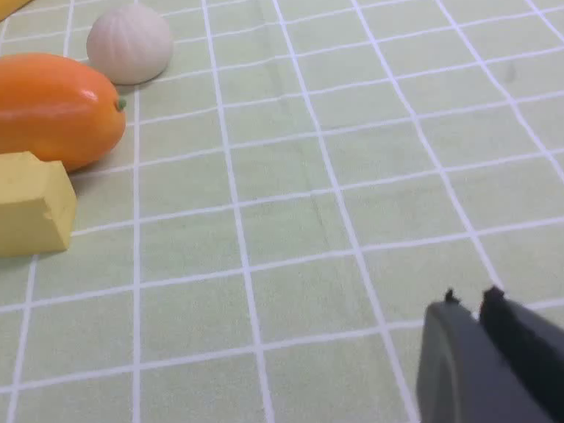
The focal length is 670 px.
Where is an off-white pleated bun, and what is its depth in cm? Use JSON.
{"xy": [129, 43], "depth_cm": 39.0}
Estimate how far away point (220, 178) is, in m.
0.342
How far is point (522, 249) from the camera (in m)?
0.284
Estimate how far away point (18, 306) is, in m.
0.304
